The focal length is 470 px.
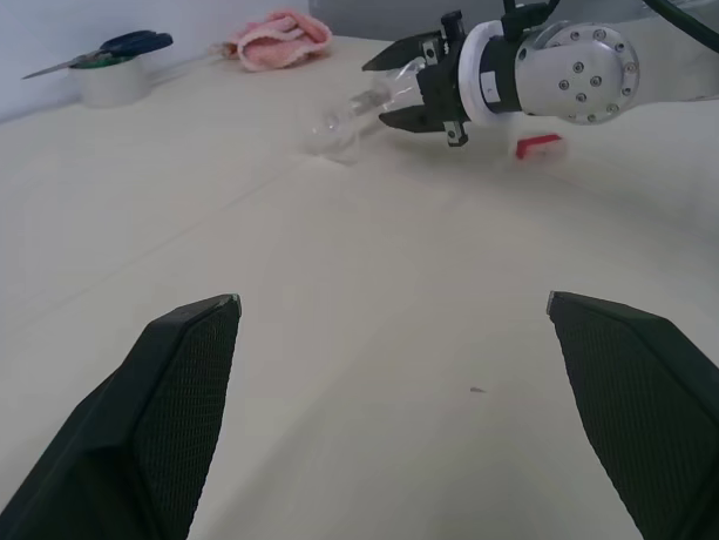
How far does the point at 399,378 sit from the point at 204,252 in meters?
0.163

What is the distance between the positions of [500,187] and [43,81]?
58.4cm

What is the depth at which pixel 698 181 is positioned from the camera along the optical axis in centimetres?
34.3

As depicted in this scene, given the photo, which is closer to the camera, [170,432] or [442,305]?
[170,432]

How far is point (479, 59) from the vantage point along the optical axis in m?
0.302

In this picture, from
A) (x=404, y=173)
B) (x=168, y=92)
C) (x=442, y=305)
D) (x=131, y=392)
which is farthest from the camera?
(x=168, y=92)

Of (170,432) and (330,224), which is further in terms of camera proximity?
(330,224)

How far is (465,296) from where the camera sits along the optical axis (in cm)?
25.7

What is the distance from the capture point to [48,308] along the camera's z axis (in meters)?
0.270

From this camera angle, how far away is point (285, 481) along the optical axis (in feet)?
0.585

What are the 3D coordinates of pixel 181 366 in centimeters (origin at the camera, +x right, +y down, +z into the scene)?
(-2.7, 1.5, 7.1)

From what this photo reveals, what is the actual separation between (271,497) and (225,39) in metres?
0.779

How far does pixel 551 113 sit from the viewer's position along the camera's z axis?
0.954 ft

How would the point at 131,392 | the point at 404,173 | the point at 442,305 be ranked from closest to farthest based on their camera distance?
1. the point at 131,392
2. the point at 442,305
3. the point at 404,173

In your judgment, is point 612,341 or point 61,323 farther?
point 61,323

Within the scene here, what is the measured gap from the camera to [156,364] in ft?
0.220

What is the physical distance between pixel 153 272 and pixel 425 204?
0.191 meters

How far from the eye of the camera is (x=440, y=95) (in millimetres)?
326

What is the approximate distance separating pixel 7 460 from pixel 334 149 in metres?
0.319

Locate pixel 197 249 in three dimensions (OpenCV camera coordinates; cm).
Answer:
(-10.9, -1.4, 31.0)

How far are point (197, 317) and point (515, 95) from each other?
279 millimetres

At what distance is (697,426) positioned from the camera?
0.199ft

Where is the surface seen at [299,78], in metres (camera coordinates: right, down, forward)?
(-0.081, -0.261, 0.625)
